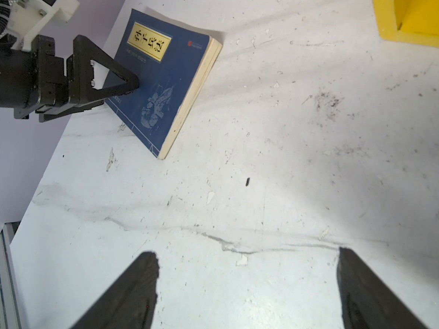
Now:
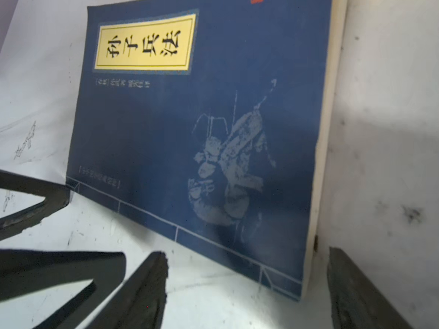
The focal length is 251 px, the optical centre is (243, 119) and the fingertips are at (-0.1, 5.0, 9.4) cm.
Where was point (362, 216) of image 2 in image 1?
[424, 219]
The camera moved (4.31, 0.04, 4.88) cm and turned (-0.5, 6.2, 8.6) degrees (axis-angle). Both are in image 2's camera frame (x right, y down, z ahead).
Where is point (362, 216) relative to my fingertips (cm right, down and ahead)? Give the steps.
In image 1: (424, 219)
Lens distortion: small
Corrected for the turn = (424, 219) rotated by (0.5, -6.2, -8.6) degrees = (397, 185)
Disparity in x = 397 - 362 = 35 px
Pixels from centre = 397 - 243 = 154 px
Depth = (focal length * move right - pixels from centre * move ahead) / disparity = (251 * 4.31 - 154 * 4.88) / 35 = (1081.81 - 751.52) / 35 = 330.29 / 35 = 9.4 cm
Right of the camera ~ 4.5 cm
Down from the camera ~ 3.4 cm
Offset = (right, down, depth) - fingertips = (4.5, 3.4, 9.4) - (-0.1, 5.0, 9.4) = (4.6, -1.6, 0.0) cm
Would the fingertips close on that exact spot? maybe
